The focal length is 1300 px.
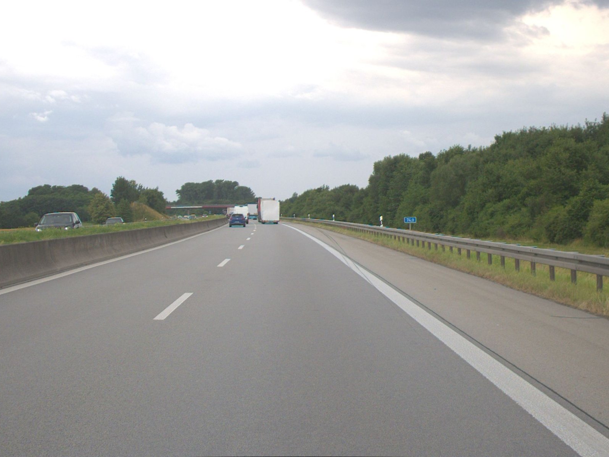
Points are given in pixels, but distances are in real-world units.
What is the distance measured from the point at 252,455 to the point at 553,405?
3091 millimetres

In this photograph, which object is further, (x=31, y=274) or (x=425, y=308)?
(x=31, y=274)

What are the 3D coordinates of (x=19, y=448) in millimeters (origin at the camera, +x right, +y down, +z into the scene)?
(-1886, 1448, 8628)

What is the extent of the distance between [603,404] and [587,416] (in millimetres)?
611

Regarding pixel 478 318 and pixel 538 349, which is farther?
pixel 478 318

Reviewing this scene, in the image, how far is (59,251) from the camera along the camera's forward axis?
1284 inches

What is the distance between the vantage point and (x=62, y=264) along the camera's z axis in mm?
32410

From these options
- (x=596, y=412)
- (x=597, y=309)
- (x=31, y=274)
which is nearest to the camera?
(x=596, y=412)

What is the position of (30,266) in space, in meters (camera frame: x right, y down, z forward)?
(-6.09, 0.82, 28.91)

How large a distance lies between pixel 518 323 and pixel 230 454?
10093mm

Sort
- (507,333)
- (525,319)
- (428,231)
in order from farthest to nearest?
(428,231) > (525,319) > (507,333)

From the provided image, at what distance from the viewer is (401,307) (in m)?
20.6

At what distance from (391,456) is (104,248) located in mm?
32937

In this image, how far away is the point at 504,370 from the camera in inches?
497

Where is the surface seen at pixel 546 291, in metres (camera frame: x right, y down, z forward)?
(4.45, 1.16, 24.10)

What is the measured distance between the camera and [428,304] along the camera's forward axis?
21.5 meters

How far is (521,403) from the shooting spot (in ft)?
34.1

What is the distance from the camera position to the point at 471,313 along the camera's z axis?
64.1 feet

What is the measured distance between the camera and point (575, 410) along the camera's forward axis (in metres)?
10.1

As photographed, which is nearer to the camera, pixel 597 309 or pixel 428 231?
pixel 597 309

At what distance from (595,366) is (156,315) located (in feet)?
26.6

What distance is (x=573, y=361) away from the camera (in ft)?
44.1

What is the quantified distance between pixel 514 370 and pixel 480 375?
50 cm
